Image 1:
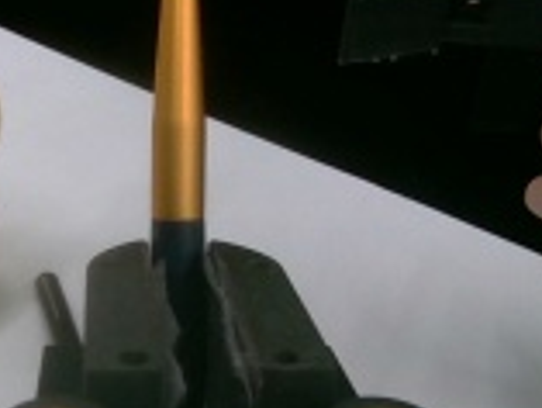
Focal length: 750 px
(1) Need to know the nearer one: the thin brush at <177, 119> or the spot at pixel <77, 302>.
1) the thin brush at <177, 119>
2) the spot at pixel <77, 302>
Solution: 1
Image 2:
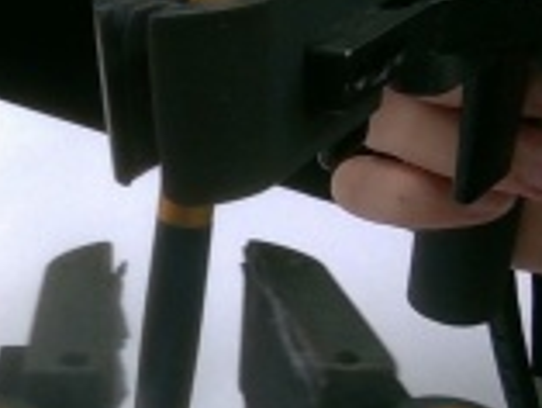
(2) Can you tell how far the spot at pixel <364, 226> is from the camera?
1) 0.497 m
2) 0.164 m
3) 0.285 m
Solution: 1
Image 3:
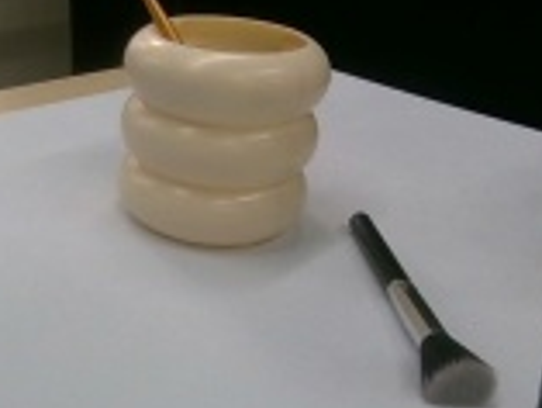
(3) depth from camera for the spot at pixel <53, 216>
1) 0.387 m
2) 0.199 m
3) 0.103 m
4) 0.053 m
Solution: 1
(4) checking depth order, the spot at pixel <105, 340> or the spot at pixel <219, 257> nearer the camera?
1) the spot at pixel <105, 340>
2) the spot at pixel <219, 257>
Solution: 1
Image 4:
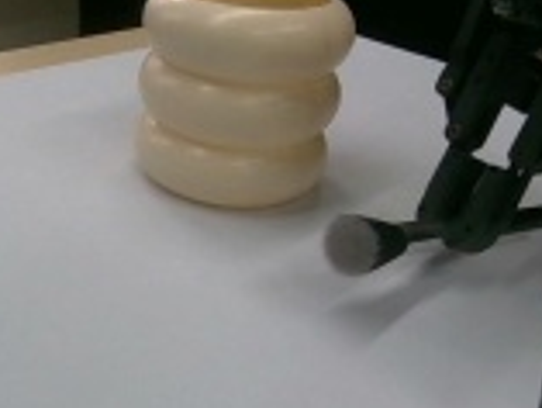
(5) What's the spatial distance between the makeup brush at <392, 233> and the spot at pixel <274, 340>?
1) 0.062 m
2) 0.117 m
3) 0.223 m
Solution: 1
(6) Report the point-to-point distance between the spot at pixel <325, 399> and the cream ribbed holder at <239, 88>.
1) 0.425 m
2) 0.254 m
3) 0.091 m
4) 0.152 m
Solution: 4
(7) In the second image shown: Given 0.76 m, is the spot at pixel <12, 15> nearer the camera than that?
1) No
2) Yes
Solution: 1
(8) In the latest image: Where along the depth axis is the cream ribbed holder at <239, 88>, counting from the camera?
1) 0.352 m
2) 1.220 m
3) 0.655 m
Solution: 1
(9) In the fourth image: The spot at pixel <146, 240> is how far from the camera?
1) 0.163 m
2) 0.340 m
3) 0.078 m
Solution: 2
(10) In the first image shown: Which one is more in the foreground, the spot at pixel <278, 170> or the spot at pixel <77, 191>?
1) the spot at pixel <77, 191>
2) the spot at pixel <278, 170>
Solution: 1
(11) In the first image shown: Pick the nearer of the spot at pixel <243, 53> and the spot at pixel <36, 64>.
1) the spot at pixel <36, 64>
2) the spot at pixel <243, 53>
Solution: 1
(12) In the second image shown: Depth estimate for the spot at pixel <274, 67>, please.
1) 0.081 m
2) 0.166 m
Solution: 1
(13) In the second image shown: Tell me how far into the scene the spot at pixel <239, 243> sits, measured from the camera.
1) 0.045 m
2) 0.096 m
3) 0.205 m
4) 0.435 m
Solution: 4
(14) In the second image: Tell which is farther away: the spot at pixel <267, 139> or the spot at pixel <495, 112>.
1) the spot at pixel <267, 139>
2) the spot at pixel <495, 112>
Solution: 2
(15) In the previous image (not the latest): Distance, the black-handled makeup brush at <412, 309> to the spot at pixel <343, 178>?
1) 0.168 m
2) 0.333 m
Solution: 1
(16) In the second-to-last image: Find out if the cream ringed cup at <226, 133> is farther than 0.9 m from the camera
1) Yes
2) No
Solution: 2
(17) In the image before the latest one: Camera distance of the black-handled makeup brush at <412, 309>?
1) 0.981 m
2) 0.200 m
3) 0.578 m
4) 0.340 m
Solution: 4
